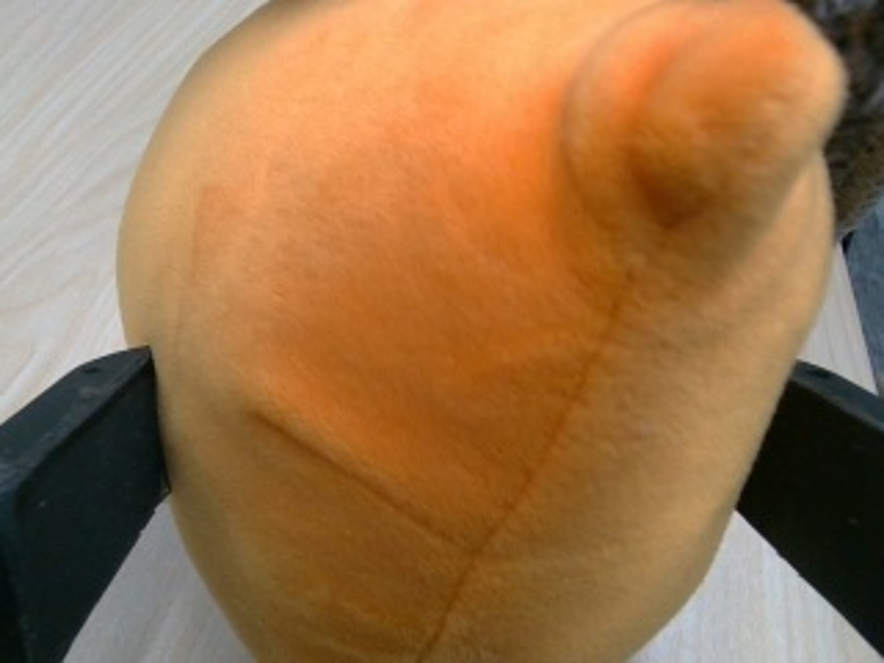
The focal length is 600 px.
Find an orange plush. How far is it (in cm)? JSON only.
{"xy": [473, 258], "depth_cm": 5.5}
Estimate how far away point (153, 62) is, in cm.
27.6
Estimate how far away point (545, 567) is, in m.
0.061
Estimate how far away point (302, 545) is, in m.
0.068
